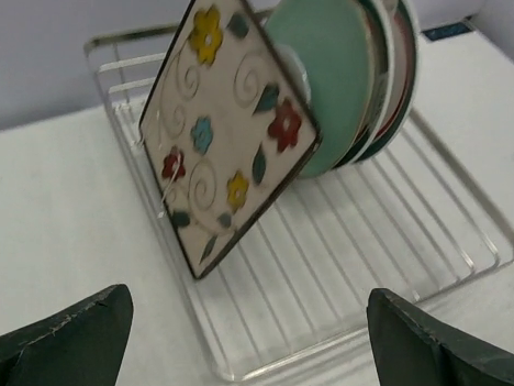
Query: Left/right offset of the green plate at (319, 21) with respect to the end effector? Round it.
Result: 6cm to the right.
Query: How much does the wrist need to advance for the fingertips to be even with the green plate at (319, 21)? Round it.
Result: 38cm.
